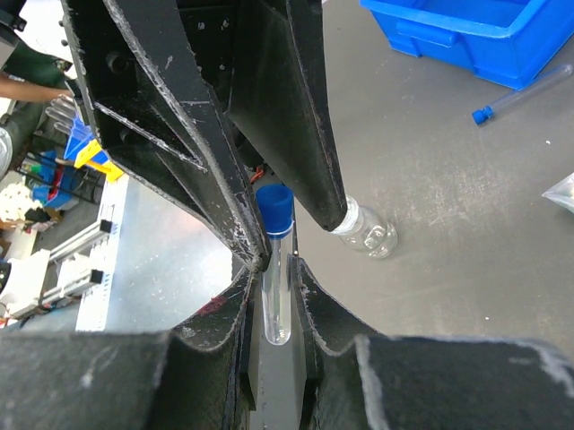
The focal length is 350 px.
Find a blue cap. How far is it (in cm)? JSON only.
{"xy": [273, 197], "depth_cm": 11.7}
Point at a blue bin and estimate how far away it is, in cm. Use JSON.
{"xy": [500, 39], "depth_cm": 29.0}
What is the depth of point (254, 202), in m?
0.110
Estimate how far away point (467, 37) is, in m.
0.327
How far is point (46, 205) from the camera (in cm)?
309.0
